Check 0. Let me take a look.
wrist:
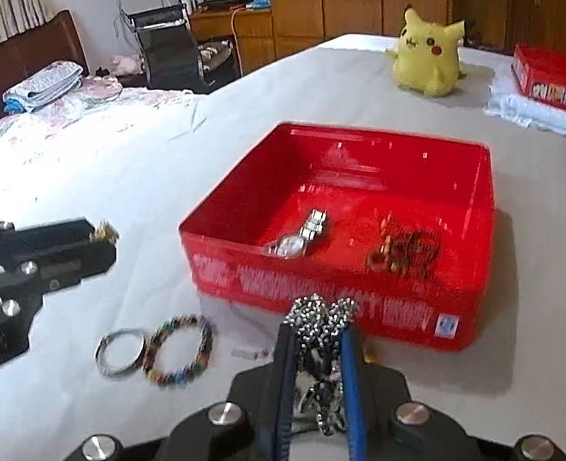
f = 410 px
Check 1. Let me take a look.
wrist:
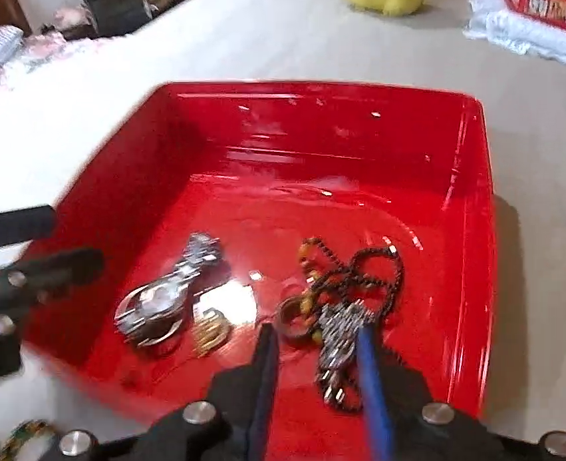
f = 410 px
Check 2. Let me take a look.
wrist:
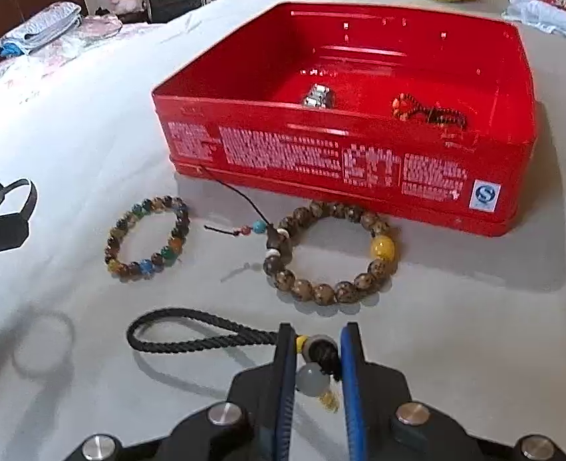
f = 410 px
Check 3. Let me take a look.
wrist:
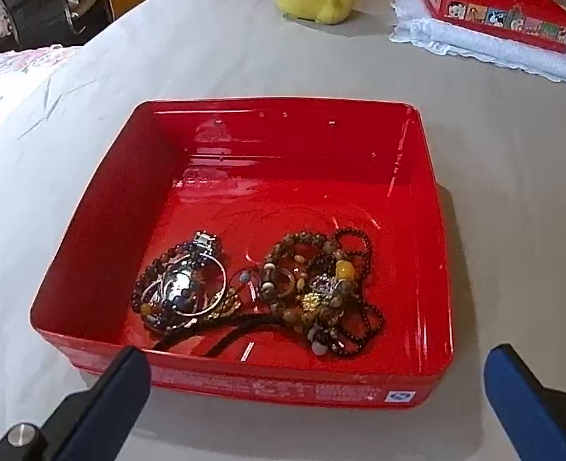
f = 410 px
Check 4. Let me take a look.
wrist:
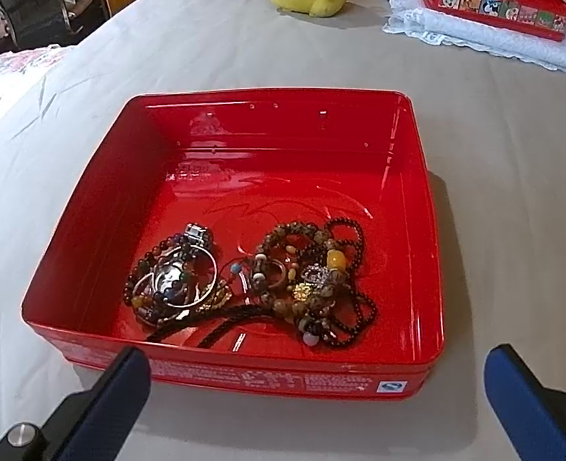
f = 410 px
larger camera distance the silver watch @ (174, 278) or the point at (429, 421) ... The silver watch @ (174, 278)
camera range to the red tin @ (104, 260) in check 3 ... 11.5 inches
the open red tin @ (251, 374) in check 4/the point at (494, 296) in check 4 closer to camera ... The open red tin @ (251, 374) in check 4
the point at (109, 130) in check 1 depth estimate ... 15.9 inches
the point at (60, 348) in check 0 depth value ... 12.8 inches
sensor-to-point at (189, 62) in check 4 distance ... 20.0 inches
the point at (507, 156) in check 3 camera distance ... 14.5 inches
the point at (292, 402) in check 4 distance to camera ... 9.2 inches
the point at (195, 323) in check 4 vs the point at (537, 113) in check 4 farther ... The point at (537, 113) in check 4
